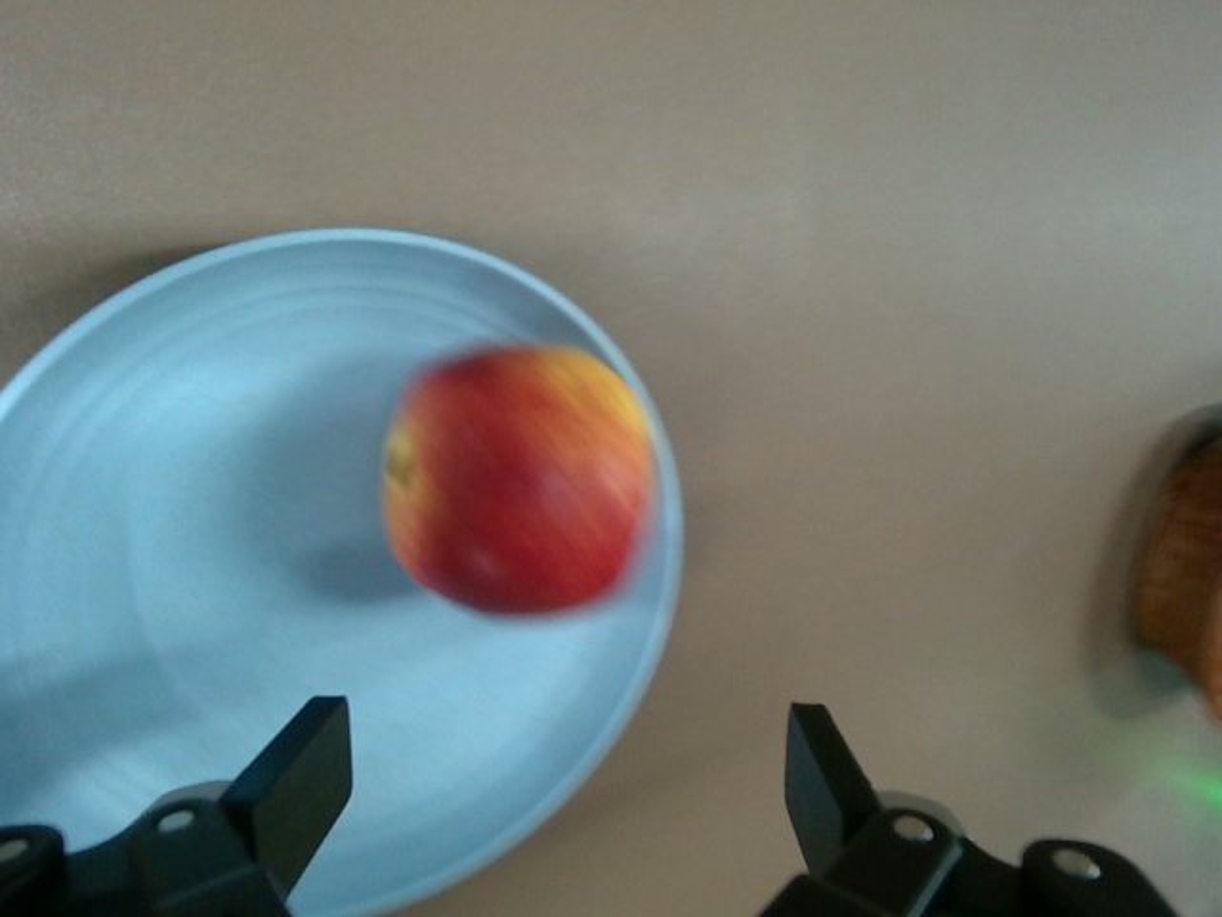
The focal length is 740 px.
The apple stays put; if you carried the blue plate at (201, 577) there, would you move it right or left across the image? right
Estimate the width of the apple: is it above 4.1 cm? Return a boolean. true
